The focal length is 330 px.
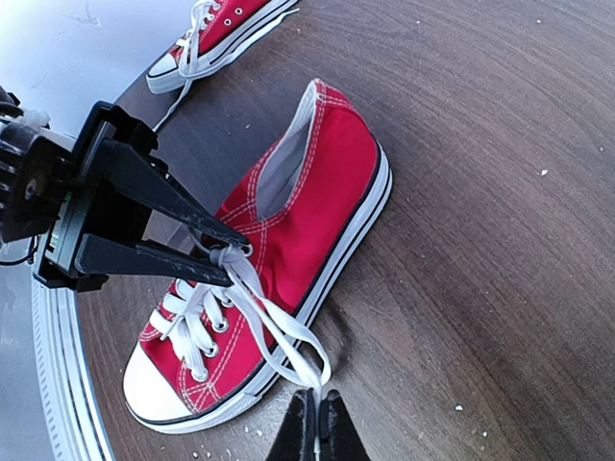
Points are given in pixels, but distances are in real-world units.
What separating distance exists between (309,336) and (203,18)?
39.2cm

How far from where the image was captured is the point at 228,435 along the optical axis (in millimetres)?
184

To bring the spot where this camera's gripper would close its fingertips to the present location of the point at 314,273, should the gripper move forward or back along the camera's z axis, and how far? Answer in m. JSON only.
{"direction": "forward", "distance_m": 0.084}

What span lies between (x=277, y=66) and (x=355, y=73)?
0.321 ft

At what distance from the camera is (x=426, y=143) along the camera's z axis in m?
0.21

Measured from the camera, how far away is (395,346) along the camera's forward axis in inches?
6.73

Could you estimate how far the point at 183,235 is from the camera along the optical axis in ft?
0.87

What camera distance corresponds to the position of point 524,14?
0.22 meters

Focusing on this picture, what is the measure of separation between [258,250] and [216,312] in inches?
1.75

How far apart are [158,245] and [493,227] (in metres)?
0.19

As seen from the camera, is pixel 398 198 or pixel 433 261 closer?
pixel 433 261

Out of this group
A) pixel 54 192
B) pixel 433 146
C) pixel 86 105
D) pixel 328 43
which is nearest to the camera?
pixel 54 192

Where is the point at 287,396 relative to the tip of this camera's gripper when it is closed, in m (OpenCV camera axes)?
(-0.017, 0.048, 0.089)

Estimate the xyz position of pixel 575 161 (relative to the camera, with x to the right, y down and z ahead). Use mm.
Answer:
(173, -44, 164)

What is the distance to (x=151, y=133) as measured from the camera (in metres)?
0.17

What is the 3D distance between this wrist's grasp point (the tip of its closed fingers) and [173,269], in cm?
9.1

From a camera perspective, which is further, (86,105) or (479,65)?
(86,105)

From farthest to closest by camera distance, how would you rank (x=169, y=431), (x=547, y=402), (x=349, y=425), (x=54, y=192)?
(x=169, y=431), (x=547, y=402), (x=54, y=192), (x=349, y=425)

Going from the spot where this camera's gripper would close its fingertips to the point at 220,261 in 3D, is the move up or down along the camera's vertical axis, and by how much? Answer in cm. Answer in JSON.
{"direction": "up", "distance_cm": 3.7}

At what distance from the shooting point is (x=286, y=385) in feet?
0.61

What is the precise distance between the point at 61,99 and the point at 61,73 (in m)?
0.06

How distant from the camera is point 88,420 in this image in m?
0.24

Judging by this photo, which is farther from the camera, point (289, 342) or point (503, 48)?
point (503, 48)

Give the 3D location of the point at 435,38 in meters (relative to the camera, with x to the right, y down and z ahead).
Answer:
(0.114, -0.174, 0.251)

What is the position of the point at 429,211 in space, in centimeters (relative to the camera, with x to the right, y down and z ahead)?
(7.2, -1.0, 19.4)

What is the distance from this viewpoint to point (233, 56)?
1.192ft

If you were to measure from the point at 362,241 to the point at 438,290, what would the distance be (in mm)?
57
